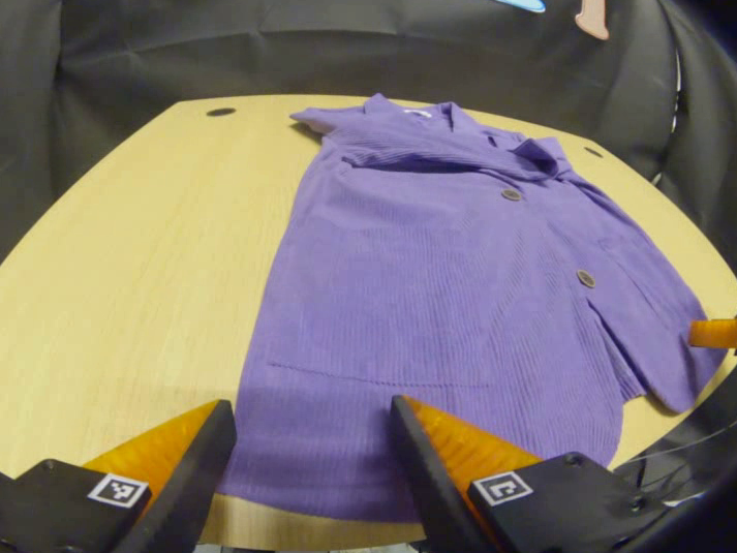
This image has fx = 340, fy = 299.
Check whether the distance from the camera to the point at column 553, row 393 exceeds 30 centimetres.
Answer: No.
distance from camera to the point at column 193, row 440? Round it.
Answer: 10 centimetres.
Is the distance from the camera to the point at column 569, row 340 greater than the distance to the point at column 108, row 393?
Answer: Yes.
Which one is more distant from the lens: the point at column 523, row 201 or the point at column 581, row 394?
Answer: The point at column 523, row 201.
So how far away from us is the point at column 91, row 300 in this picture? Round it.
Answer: 20 centimetres.
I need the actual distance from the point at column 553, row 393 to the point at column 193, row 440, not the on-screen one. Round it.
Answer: 22 centimetres.
